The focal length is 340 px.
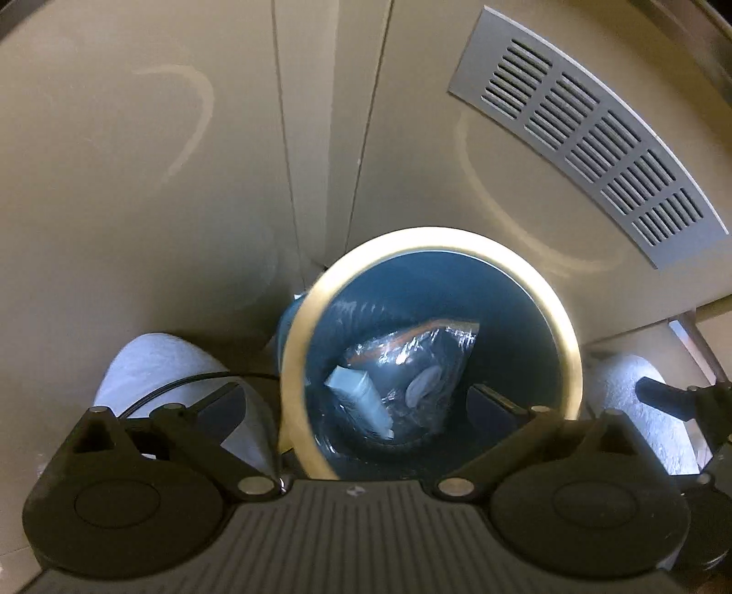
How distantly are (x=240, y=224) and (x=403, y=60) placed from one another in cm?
21.6

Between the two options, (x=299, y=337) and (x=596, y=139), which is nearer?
(x=596, y=139)

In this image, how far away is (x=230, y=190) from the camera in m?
0.269

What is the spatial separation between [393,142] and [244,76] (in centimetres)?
17.0

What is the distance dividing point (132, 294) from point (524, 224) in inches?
13.83

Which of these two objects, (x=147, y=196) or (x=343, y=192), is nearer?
(x=147, y=196)

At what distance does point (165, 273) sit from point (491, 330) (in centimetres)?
37.6

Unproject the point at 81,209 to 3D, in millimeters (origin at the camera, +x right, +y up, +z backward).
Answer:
(-155, 53, -137)

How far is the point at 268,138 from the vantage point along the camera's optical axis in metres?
0.264

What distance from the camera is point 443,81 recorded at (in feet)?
0.719

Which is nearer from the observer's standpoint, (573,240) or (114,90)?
(114,90)

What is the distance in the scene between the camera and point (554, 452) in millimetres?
79

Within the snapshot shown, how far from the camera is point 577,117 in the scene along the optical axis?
17.4cm

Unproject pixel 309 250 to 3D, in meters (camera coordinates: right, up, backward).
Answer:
(-0.087, 0.094, -0.566)

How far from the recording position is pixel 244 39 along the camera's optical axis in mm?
156

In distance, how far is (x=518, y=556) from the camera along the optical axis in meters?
0.040

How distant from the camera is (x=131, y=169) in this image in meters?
0.157

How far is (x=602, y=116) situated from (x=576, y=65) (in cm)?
3.9

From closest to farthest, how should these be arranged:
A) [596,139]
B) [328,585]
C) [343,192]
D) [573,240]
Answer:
[328,585]
[596,139]
[573,240]
[343,192]

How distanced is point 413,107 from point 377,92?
0.124ft

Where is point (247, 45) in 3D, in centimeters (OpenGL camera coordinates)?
(-7.3, 16.7, -16.4)

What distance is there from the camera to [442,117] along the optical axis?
0.253 meters

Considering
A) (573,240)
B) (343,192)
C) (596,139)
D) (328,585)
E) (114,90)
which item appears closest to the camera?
(328,585)
